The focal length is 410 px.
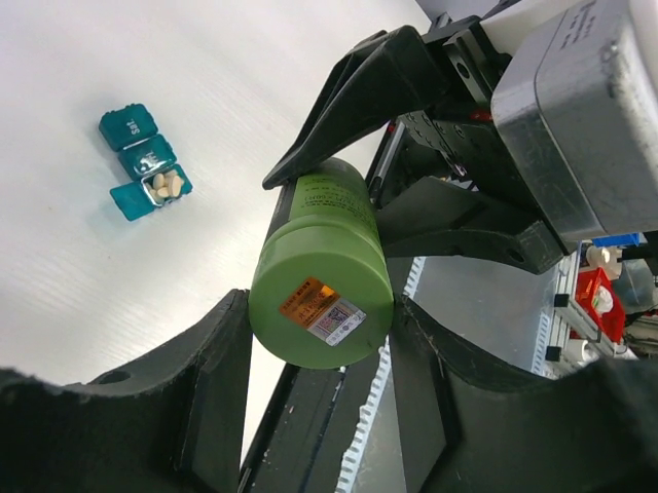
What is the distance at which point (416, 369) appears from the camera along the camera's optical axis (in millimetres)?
76

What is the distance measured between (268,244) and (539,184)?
0.09m

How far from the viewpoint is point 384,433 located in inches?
2.48

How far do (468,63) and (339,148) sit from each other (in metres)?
0.06

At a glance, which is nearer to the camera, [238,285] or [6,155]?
[6,155]

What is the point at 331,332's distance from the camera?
0.14m

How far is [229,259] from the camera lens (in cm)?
40.2

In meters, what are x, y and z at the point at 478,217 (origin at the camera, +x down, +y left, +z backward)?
(-0.013, -0.061, -0.165)

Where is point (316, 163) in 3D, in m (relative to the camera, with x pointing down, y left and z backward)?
(-0.038, 0.006, -0.182)

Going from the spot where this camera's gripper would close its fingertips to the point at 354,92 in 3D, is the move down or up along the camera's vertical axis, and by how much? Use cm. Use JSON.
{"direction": "up", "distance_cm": 7.4}

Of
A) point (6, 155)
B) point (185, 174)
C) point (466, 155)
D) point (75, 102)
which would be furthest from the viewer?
point (185, 174)

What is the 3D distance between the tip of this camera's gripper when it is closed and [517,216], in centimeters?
8.0

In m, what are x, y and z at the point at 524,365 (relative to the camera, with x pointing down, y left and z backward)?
(0.208, -0.348, -0.715)

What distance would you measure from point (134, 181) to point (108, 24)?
0.14m

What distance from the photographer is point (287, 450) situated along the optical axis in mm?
415

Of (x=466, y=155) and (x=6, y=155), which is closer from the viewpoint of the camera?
(x=466, y=155)

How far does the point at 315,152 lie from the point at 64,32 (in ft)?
0.98

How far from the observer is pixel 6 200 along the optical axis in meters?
0.30

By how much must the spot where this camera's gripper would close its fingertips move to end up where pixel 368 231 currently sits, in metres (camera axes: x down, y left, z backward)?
(-0.025, -0.018, -0.009)

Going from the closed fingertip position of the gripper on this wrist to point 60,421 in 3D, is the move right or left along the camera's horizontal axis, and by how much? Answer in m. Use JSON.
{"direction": "left", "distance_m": 0.018}

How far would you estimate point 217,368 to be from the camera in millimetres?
77

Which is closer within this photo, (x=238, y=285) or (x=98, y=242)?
(x=98, y=242)

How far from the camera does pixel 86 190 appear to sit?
33.2cm

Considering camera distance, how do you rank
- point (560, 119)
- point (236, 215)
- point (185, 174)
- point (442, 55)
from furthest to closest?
point (236, 215)
point (185, 174)
point (442, 55)
point (560, 119)

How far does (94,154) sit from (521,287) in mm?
698

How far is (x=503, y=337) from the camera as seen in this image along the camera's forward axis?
2.240 feet
